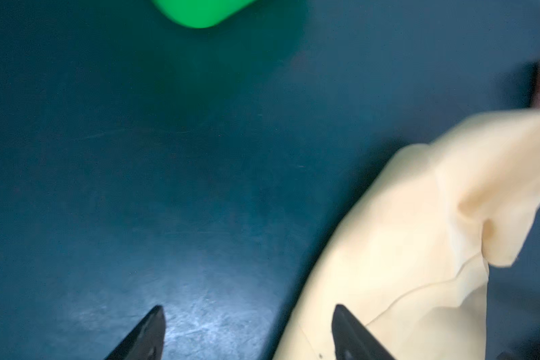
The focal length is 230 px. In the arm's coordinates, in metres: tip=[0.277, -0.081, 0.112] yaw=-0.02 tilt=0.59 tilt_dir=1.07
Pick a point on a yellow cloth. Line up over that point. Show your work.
Yellow cloth: at (441, 218)
Going straight down, the gripper lands at: (209, 262)
Gap right in the picture ≈ 0.239 m
Gap up in the picture ≈ 0.034 m
Picture right, in the arm's axes = (cos(yaw), sin(yaw)) = (cos(-0.02), sin(-0.02)) = (1.000, -0.020)
Picture up, in the arm's axes = (-sin(yaw), cos(yaw)) = (0.020, 1.000)
Move = gap right × picture right + gap up × picture up = 0.239 × (1.000, -0.020) + 0.034 × (0.020, 1.000) = (0.240, 0.029) m
New position = tip + move = (0.277, -0.081) + (0.240, 0.029) = (0.517, -0.052) m
Distance to move = √(0.240² + 0.029²) = 0.242 m
Already lined up (within 0.02 m)? 0.242 ≥ 0.02, so no
